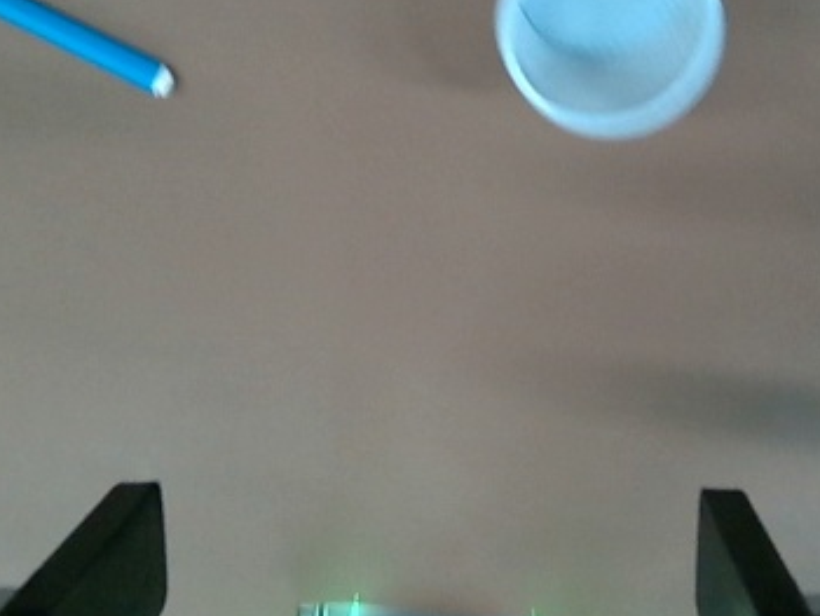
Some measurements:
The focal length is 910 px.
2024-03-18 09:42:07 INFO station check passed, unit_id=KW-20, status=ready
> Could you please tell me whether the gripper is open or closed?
The gripper is open.
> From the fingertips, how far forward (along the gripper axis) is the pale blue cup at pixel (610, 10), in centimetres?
30.9 cm
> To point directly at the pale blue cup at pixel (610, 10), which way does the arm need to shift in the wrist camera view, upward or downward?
up
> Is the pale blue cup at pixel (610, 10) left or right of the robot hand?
right
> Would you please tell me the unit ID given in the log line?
KW-20
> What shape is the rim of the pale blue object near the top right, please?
Round, like a circle.
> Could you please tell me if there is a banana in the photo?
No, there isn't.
